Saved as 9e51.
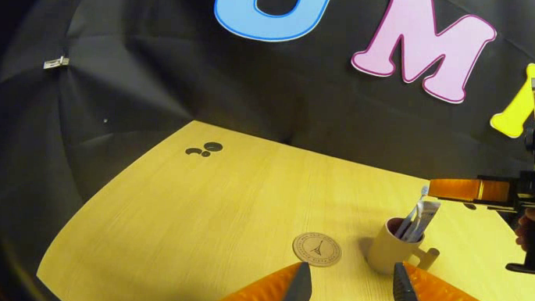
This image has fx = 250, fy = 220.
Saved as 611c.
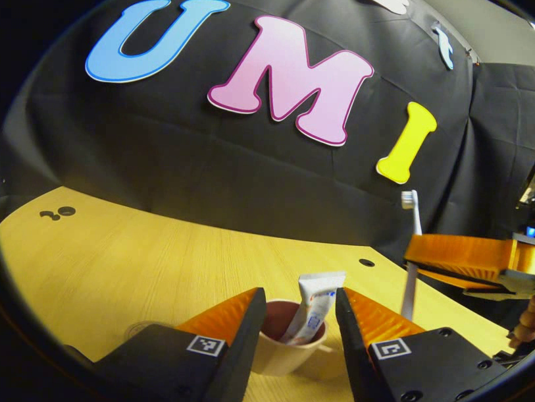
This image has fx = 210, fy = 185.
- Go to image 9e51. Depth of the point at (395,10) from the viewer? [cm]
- 47.6 centimetres
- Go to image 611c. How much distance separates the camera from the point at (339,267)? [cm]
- 52.1 centimetres
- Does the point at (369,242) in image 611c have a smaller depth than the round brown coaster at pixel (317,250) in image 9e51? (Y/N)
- N
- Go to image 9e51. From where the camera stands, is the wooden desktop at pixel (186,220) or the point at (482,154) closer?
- the wooden desktop at pixel (186,220)
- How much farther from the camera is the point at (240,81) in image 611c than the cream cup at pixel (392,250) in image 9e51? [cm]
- 5.2 centimetres
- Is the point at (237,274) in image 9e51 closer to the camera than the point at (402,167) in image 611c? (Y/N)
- Y
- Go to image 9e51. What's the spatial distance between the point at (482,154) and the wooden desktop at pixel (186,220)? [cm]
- 88.9 centimetres
